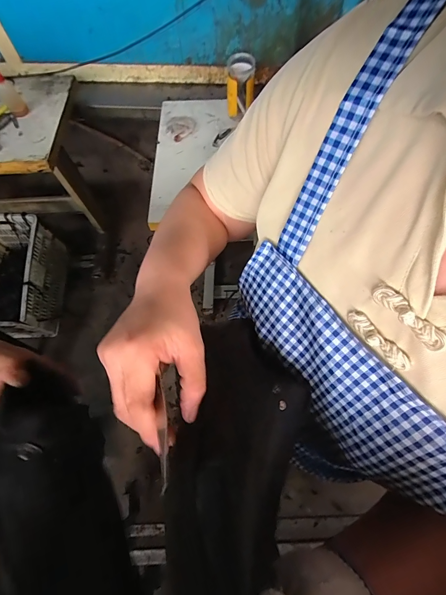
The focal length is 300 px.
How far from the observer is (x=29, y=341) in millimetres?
1595

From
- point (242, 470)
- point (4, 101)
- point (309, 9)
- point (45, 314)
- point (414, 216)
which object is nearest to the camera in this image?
point (414, 216)

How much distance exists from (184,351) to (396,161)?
0.196m

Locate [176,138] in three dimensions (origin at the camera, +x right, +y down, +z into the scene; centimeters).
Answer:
(-15.9, -54.4, 101.7)

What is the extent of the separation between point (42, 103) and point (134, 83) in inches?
14.92

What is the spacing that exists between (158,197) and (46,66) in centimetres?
84.5

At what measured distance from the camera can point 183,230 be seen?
33.1 cm

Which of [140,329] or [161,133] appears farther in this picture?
[161,133]

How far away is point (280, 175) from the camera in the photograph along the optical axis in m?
0.250

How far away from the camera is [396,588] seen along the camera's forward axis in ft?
0.750

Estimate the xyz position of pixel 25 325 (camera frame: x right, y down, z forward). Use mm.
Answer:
(-910, 131, 1368)

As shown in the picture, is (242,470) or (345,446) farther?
(345,446)

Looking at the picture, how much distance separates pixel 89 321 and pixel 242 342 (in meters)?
1.579

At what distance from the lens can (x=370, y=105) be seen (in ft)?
0.633

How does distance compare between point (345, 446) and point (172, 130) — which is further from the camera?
point (172, 130)

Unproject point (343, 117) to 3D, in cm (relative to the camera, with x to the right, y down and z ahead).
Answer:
(8.3, -12.4, 20.5)

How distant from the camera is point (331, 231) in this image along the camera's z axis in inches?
8.89

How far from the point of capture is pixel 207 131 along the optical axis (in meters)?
1.036

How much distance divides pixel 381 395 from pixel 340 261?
4.16 inches

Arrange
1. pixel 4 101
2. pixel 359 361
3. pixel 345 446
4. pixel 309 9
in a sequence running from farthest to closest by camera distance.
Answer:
pixel 4 101 > pixel 309 9 > pixel 345 446 > pixel 359 361

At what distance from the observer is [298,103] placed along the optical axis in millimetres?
226

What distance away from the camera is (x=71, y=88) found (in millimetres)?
1140

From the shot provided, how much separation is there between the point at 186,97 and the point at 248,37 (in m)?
0.295
